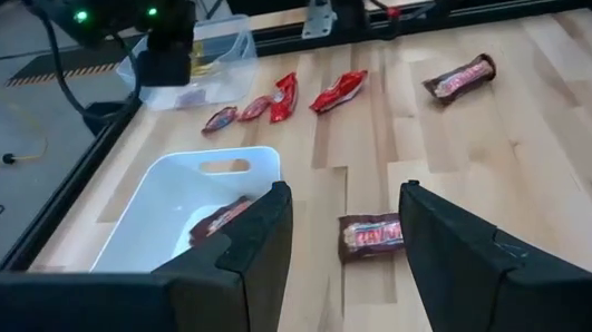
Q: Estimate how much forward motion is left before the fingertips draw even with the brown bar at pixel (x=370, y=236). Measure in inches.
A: 6.6 in
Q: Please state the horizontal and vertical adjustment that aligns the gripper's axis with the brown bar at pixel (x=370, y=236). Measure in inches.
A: 1.5 in to the right, 5.3 in down
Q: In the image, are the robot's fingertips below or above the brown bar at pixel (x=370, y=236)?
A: above
